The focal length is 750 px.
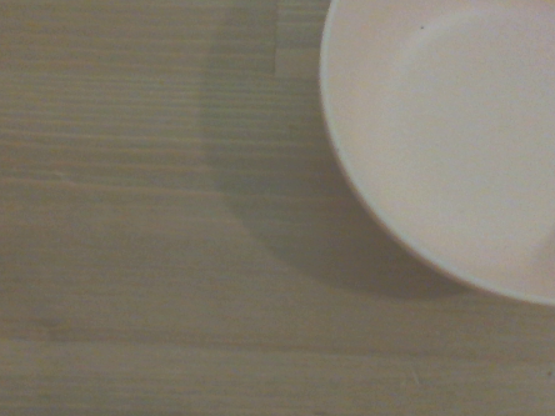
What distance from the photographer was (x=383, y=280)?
0.25 m

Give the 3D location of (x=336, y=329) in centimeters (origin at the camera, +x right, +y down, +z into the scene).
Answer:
(1.9, 3.9, 24.6)

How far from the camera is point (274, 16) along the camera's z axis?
0.27 m

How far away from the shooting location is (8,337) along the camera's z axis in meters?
0.24

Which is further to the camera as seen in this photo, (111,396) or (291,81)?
(291,81)

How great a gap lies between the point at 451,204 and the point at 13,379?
154 mm

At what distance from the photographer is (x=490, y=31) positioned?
0.26m

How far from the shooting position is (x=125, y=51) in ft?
0.86

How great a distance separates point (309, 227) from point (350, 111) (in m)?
0.04

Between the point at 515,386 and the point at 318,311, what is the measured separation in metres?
0.07

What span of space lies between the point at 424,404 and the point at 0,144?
16.5 centimetres

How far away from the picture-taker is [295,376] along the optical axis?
0.24 metres

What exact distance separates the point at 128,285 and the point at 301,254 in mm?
58

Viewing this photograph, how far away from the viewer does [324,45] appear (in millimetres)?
213

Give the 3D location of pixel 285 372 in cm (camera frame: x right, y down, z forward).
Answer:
(0.3, 5.3, 24.3)

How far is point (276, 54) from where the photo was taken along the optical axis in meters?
0.27

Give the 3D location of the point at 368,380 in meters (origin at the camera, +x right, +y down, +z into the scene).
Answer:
(0.029, 0.055, 0.243)

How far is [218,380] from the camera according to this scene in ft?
0.79

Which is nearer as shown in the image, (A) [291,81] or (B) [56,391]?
(B) [56,391]
